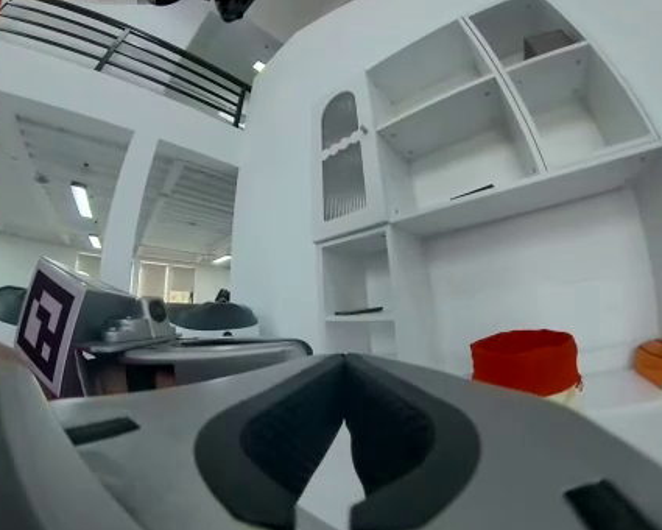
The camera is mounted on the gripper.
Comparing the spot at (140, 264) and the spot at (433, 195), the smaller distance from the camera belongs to the spot at (433, 195).
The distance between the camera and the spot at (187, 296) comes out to 6.15 m.
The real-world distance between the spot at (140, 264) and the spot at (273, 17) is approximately 6.26 m.
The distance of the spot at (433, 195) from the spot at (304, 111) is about 1.13 m.
